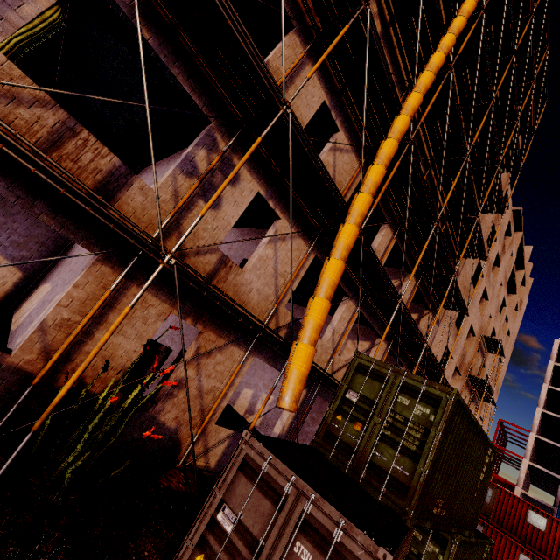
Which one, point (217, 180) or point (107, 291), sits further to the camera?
point (217, 180)

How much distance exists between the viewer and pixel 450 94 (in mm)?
10742

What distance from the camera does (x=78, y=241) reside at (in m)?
5.33

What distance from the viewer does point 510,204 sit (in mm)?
26828

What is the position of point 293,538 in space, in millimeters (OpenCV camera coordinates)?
(175, 3329, 3605)

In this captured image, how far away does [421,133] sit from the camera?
13.4 meters

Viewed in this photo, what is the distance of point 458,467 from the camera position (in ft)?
21.5

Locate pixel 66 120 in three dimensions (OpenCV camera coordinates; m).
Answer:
(-3.77, -2.83, 4.96)

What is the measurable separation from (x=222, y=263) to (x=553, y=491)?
252ft

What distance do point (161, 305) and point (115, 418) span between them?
242 centimetres

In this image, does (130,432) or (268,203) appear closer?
(130,432)

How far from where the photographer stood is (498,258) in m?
27.4

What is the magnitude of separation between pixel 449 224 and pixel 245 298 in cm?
1467

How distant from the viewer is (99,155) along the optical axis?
5.34 metres

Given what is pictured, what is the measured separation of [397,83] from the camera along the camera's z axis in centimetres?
1145

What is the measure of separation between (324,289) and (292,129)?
140 inches

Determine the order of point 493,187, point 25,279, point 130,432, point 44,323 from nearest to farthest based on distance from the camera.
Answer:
point 44,323 < point 130,432 < point 25,279 < point 493,187

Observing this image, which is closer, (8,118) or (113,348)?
(8,118)

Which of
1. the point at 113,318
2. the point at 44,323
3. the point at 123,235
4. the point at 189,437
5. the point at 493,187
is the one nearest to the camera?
the point at 123,235

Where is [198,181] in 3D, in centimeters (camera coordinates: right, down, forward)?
(-187, -225, 641)

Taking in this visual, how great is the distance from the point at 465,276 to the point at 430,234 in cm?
1243

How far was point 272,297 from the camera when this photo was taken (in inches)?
345

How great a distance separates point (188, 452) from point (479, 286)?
26.5m
